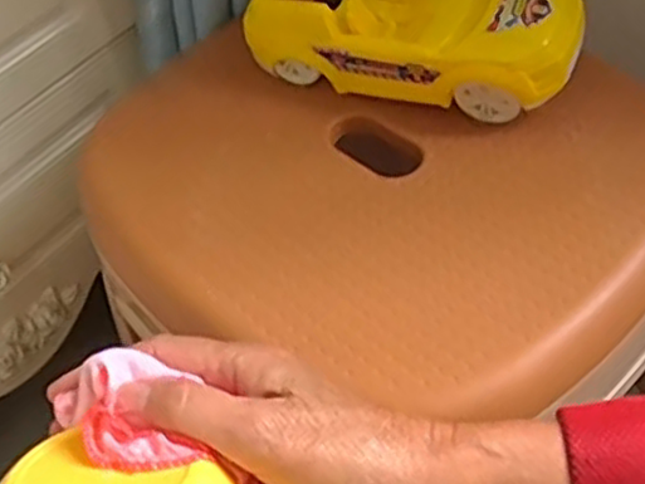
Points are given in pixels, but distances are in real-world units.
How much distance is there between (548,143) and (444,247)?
90mm

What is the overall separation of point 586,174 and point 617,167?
0.016 meters

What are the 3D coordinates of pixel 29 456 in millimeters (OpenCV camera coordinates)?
(-99, 73, 292)

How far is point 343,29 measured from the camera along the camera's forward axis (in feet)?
1.517

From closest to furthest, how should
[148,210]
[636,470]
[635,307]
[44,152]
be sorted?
1. [636,470]
2. [635,307]
3. [148,210]
4. [44,152]

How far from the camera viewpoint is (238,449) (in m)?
0.281

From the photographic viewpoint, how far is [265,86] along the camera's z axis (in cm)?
50.5

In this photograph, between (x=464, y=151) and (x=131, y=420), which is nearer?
(x=131, y=420)

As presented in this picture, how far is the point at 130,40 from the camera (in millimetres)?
591

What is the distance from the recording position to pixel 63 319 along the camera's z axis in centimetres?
66.3

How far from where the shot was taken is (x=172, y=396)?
28.7 cm

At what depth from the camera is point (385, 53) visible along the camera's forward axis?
0.451 m

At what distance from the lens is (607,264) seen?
38.8 centimetres

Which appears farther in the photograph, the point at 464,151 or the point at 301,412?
the point at 464,151

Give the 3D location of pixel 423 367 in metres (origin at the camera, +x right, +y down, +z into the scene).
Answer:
(0.044, 0.055, 0.367)

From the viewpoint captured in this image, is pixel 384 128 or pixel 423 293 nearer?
pixel 423 293

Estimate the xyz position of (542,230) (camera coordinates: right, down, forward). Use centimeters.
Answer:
(10.8, -0.6, 41.1)

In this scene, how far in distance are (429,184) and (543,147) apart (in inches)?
2.58

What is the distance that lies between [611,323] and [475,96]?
151 mm

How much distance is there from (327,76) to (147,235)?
13.8 cm

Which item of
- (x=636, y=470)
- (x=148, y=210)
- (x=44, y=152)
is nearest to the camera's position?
(x=636, y=470)

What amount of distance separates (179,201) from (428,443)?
0.222 meters

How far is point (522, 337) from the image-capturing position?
1.213 ft
